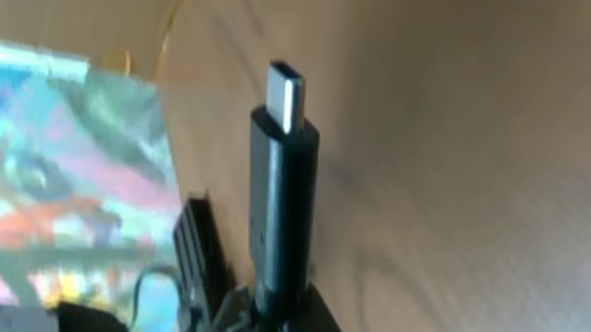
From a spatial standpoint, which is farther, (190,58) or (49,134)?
(49,134)

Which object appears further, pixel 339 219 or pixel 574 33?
pixel 339 219

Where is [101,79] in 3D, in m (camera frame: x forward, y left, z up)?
(0.910, 0.322, 0.144)

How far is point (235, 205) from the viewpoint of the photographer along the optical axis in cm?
55.5

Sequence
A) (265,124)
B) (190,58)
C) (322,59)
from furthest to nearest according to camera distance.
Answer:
1. (190,58)
2. (322,59)
3. (265,124)

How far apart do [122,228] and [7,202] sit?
0.743 feet

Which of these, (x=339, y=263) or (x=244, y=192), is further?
(x=244, y=192)

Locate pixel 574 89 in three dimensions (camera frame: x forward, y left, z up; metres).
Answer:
(0.257, -0.124, 0.034)

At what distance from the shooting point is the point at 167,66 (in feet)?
2.776

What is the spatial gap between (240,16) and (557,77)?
0.413m

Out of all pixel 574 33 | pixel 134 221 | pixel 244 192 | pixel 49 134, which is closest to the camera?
pixel 574 33

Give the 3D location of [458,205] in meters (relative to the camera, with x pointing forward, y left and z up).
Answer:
(0.308, -0.086, -0.021)

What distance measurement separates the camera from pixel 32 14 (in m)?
0.795

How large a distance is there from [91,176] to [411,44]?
819 millimetres

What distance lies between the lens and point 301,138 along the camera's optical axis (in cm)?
7.9

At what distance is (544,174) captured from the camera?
26.4 centimetres

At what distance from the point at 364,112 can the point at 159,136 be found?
697mm

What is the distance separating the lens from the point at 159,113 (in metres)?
0.989

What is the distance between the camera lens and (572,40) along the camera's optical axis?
25.9 cm

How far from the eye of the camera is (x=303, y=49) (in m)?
0.479

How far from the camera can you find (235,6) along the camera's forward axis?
62.9cm

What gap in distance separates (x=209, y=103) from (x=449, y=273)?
419 mm
